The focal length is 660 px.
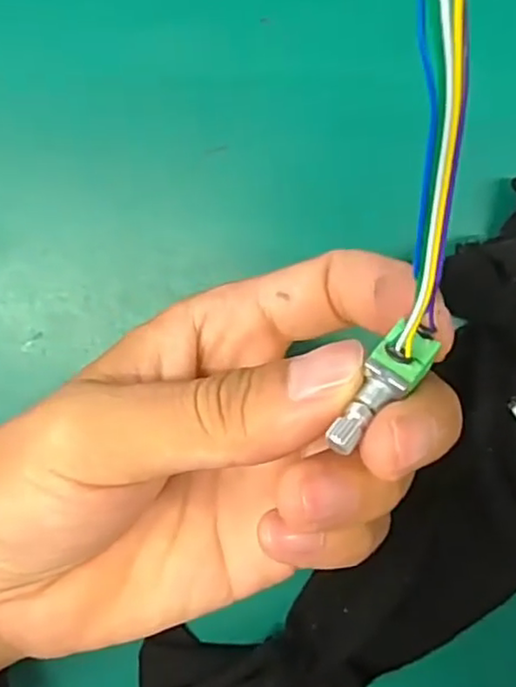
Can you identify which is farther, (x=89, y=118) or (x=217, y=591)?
(x=89, y=118)

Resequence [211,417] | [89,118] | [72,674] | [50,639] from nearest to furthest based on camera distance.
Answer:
[211,417], [50,639], [89,118], [72,674]

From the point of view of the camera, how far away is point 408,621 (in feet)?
0.685

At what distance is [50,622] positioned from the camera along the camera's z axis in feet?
0.555

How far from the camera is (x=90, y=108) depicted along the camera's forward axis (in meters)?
0.214

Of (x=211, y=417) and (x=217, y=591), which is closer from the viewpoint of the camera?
(x=211, y=417)

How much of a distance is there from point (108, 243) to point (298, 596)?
0.438 feet

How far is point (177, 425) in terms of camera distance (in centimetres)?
14.0

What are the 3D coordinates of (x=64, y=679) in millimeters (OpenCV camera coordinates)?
(-69, 121, 235)

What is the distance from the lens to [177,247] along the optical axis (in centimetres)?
21.8

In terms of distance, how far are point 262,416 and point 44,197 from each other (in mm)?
126

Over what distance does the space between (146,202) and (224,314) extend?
0.063m

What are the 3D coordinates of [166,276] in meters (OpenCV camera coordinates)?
(-0.030, -0.022, 0.218)

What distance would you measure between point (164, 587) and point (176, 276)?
9.7 cm

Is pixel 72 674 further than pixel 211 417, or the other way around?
pixel 72 674

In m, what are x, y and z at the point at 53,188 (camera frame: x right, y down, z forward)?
(-0.067, -0.050, 0.218)

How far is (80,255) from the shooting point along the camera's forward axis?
21.9 cm

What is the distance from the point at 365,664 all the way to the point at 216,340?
0.123 meters

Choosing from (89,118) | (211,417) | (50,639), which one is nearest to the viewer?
(211,417)

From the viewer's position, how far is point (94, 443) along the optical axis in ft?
0.462

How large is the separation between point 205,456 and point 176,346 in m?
0.041

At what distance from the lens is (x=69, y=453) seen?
0.141 meters

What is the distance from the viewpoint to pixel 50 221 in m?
0.219
